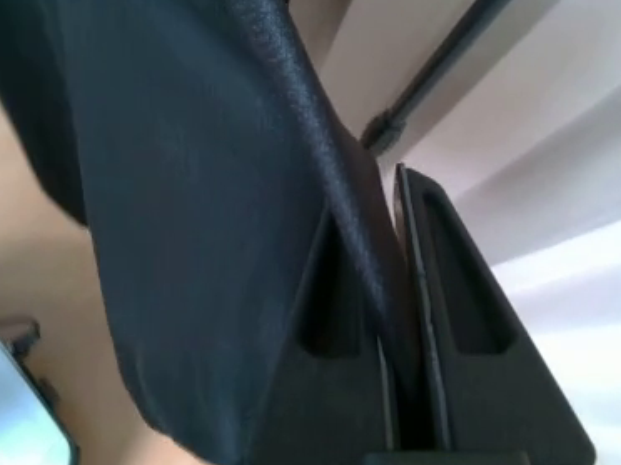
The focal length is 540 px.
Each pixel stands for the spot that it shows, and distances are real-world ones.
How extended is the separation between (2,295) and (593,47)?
110.6cm

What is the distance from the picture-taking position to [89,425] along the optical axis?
107.0cm

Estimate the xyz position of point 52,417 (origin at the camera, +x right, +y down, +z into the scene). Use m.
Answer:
(-0.395, 0.285, 0.856)

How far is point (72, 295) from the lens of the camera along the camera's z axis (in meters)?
1.130

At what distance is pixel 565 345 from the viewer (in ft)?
2.788

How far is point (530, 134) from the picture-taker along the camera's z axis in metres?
0.636

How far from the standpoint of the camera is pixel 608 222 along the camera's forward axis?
62.6 cm

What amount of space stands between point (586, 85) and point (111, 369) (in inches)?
39.00

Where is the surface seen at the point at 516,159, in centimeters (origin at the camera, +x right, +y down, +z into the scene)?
(26.8, -9.5, 68.0)

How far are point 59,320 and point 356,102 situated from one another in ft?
2.426

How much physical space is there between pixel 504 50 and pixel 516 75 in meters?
0.034

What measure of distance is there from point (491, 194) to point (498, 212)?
1.31 inches

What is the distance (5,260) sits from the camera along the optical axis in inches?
43.83

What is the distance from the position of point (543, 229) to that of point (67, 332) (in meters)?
0.915

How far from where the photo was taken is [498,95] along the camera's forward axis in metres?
0.626

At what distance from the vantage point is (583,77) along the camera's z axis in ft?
1.745

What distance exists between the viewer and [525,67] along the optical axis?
0.570 meters

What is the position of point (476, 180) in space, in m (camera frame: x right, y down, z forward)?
(0.242, -0.075, 0.767)
